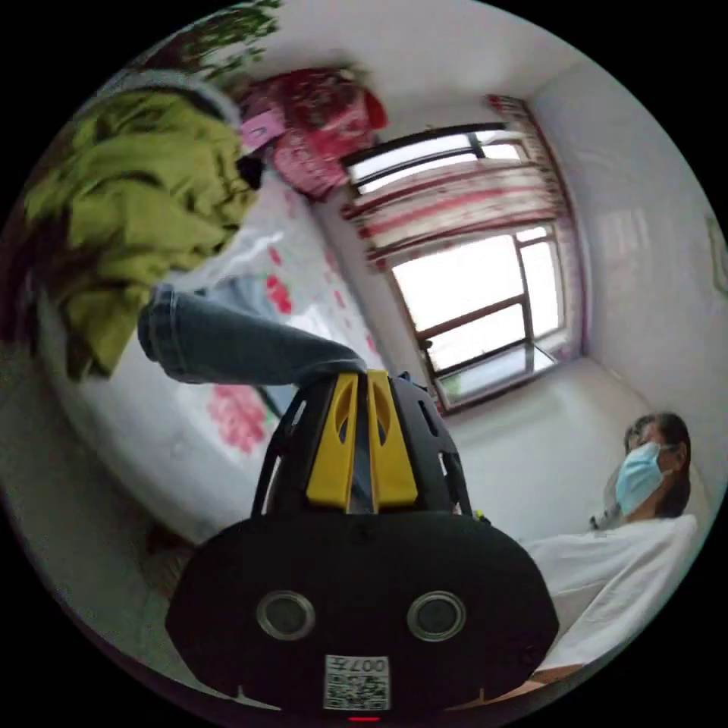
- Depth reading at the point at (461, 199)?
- 1.53 meters
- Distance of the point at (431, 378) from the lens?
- 2.79 meters
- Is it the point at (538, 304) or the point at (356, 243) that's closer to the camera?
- The point at (356, 243)
